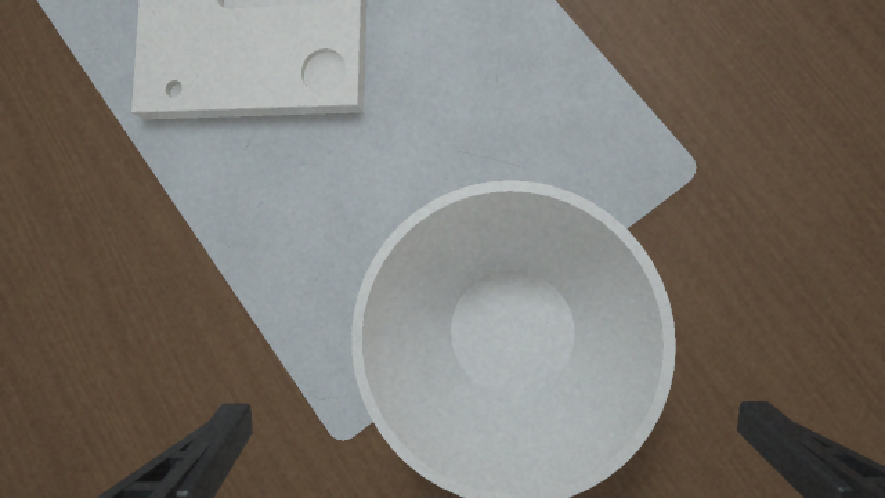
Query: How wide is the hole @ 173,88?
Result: 0.011 m
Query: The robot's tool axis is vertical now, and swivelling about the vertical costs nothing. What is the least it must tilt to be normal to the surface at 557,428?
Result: 66°
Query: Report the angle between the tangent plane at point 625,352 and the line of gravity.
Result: 23°
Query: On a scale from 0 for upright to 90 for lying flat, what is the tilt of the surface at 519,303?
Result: 90°
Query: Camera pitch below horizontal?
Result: 80°
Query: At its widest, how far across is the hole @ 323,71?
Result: 0.027 m
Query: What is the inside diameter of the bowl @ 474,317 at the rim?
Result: 0.128 m
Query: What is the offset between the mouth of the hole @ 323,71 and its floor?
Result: 0.005 m
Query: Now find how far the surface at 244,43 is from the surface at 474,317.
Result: 0.211 m
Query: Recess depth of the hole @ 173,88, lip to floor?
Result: 0.006 m
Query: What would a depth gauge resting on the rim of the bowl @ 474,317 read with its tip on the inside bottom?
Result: 0.073 m
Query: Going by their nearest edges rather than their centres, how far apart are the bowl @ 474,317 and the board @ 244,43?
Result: 0.101 m
